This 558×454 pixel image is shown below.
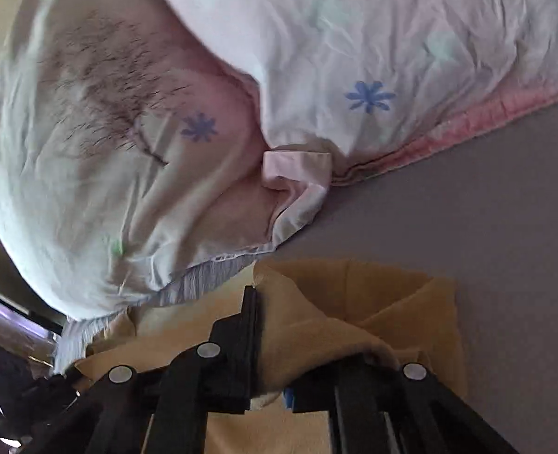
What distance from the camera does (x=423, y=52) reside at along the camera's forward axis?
0.113 meters

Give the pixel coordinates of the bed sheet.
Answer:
(523,244)

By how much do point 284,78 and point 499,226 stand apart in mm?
142

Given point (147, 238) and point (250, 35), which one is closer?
point (250, 35)

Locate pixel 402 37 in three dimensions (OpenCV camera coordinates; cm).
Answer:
(6.4, -9.6, 11.3)

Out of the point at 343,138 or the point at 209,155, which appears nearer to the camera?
the point at 343,138

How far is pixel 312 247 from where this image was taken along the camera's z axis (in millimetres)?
193

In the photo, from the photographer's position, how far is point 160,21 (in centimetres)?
14.7

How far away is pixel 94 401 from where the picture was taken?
0.171 feet

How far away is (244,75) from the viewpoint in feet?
0.568

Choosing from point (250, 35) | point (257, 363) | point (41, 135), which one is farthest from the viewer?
point (41, 135)

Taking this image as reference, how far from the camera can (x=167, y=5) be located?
141mm

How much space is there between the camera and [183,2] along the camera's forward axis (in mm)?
119

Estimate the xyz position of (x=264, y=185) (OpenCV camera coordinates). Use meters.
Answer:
(-0.010, -0.030, 0.204)

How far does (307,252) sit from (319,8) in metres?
0.150

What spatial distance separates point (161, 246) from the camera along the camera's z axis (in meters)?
0.210

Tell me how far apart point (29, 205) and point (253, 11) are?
0.848ft

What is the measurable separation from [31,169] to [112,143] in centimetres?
9.1
